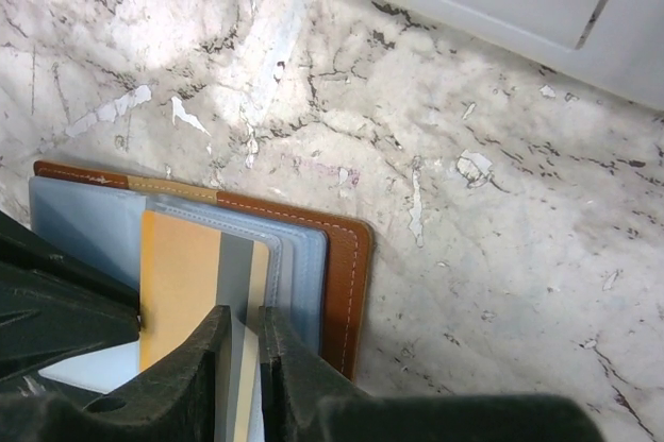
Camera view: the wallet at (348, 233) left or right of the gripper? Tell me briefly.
I'm going with right.
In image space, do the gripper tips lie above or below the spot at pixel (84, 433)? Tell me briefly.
In the photo, the gripper tips are above the spot at pixel (84, 433).
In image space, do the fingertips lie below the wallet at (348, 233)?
Yes.
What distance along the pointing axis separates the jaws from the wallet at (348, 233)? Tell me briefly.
Roughly 0.8 cm ahead of the tips.
